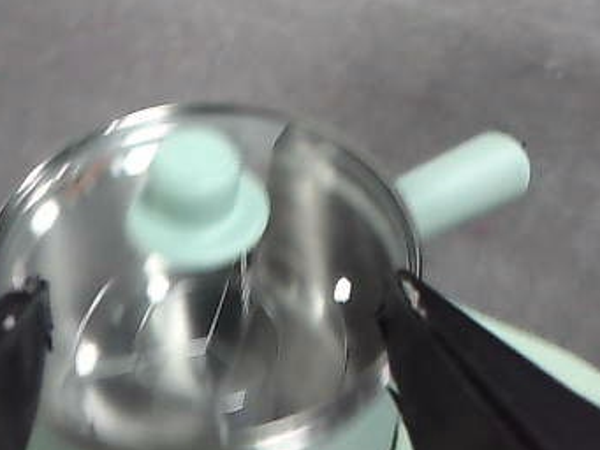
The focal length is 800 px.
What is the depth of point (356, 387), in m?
0.25
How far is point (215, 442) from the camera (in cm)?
23.4
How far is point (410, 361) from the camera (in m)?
0.11
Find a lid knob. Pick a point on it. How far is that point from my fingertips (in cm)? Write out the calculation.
Where the fingertips would meet: at (225, 299), depth ≈ 12.3 cm
Lid knob: at (199, 211), depth ≈ 26.4 cm
Ahead = object depth − fingertip depth = 26.4 − 12.3 = 14.1 cm
Right of the fingertips ≈ -0.7 cm
Down from the fingertips ≈ 0.5 cm
Distance = √(ahead² + right² + down²) = √(14.1² + (-0.7)² + 0.5²) = 14.1 cm
